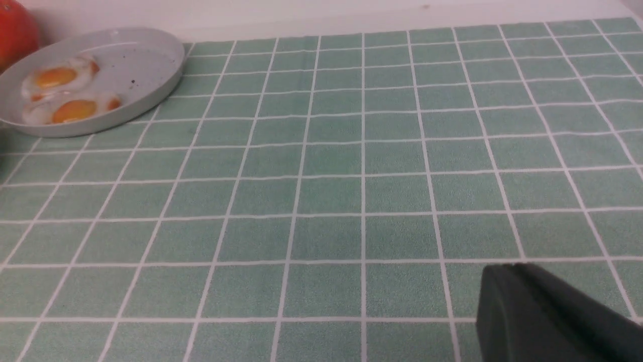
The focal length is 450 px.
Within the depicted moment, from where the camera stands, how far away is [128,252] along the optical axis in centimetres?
30.7

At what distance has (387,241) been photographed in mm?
294

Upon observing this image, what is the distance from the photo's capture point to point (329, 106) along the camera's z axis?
1.356 feet

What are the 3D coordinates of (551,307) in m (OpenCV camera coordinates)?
(0.044, 0.023, 0.091)

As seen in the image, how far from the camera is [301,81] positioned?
450mm

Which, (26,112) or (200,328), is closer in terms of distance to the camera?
(200,328)

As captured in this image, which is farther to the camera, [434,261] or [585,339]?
[434,261]

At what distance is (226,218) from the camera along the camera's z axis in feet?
1.057

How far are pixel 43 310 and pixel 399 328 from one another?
0.704ft

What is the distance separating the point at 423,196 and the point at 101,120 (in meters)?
0.285

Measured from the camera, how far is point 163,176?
361 mm

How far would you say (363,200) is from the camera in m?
0.323

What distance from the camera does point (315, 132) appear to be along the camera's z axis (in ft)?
1.264

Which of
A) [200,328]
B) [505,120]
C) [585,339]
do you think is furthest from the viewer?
[505,120]

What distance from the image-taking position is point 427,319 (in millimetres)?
252

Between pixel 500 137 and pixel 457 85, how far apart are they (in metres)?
0.081

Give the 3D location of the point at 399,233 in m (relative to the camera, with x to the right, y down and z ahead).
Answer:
(0.045, 0.029, 0.298)

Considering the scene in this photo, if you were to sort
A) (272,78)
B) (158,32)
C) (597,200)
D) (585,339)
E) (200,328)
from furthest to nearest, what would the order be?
(158,32) → (272,78) → (597,200) → (200,328) → (585,339)

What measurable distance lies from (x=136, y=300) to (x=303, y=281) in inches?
4.02

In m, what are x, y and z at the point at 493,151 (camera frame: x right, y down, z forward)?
(0.124, -0.029, 0.350)

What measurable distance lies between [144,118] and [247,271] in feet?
0.710

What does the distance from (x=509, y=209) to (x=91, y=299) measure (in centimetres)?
27.3
